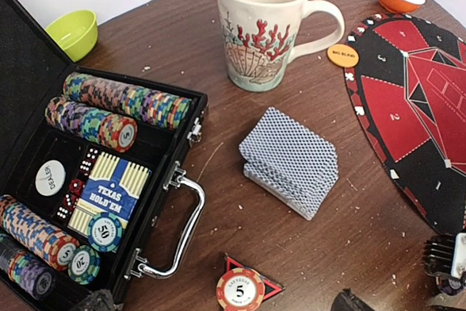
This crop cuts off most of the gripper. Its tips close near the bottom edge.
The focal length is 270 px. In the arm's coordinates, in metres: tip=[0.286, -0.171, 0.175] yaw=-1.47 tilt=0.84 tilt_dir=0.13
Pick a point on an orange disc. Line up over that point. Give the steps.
Orange disc: at (241, 288)
Going straight down, the gripper lands at: (229, 295)
Error right in the image ~ 0.010 m
Error up in the image ~ 0.006 m
Image right, in the arm's axes = (cos(yaw), sin(yaw)) = (cos(-1.47), sin(-1.47)) = (0.101, -0.995)
Image up, in the arm's axes = (-sin(yaw), cos(yaw)) = (0.995, 0.101)
Move = error right * image right + error up * image up = 0.010 * (0.101, -0.995) + 0.006 * (0.995, 0.101) = (0.007, -0.009) m
New position = tip + move = (0.286, -0.171) + (0.007, -0.009) = (0.293, -0.180) m
Length of the move = sqrt(0.007**2 + (-0.009)**2) = 0.011 m
Already lined up (within 0.02 m)? 0.011 < 0.02, so yes
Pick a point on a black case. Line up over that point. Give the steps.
Black case: at (14, 68)
Going straight down, the gripper lands at: (229, 295)
Error right in the image ~ -0.264 m
Error up in the image ~ 0.233 m
Image right, in the arm's axes = (cos(yaw), sin(yaw)) = (cos(-1.47), sin(-1.47)) = (0.101, -0.995)
Image up, in the arm's axes = (-sin(yaw), cos(yaw)) = (0.995, 0.101)
Move = error right * image right + error up * image up = -0.264 * (0.101, -0.995) + 0.233 * (0.995, 0.101) = (0.205, 0.286) m
New position = tip + move = (0.286, -0.171) + (0.205, 0.286) = (0.491, 0.115) m
Length of the move = sqrt(0.205**2 + 0.286**2) = 0.352 m
Already lined up (within 0.02 m)? 0.352 >= 0.02, so no
